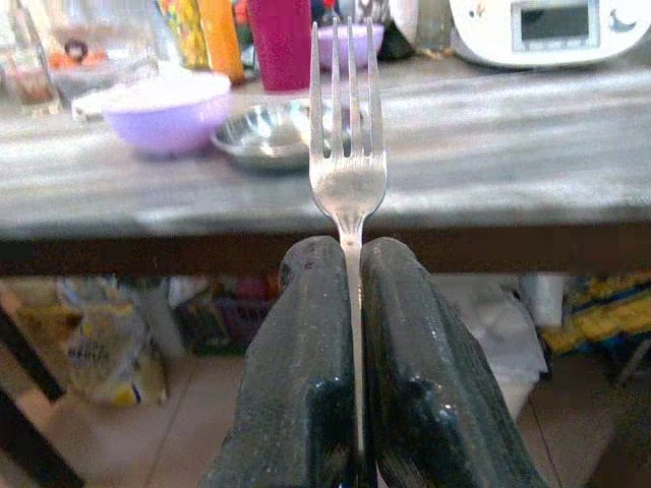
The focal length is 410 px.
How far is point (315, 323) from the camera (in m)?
0.065
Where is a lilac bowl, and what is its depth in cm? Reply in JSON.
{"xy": [166, 116], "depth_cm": 38.9}
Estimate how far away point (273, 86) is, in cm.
64.0
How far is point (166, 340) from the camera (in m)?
1.055
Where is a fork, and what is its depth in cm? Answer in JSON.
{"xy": [347, 183], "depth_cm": 12.3}
